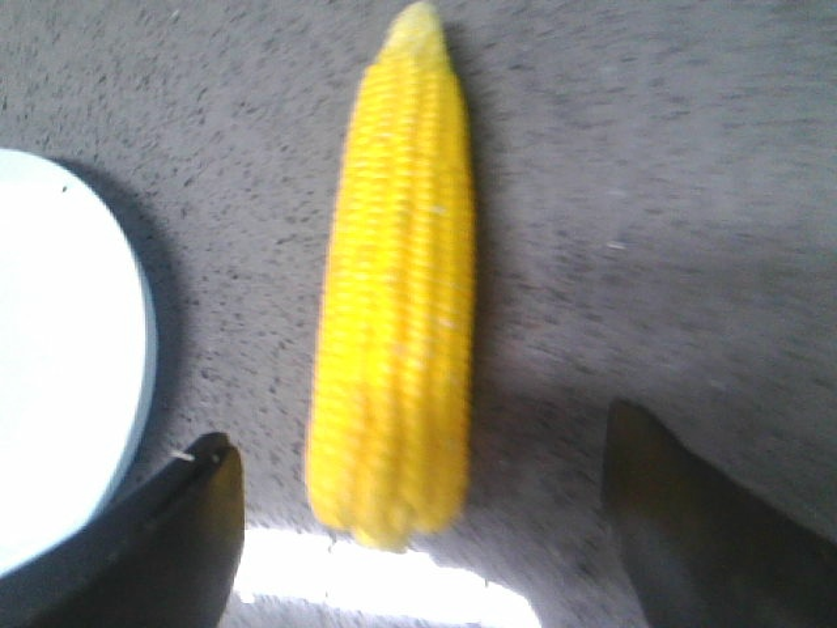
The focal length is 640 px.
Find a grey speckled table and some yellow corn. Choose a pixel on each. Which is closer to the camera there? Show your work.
Grey speckled table: at (654, 196), depth: about 22.7 cm
Yellow corn: at (394, 280), depth: about 19.0 cm
Compare the depths: 19.0 < 22.7
Closer: yellow corn
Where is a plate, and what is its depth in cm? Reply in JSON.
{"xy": [59, 368], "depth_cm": 25.7}
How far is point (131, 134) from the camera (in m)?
0.282
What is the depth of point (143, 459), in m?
0.245
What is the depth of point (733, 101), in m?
0.229
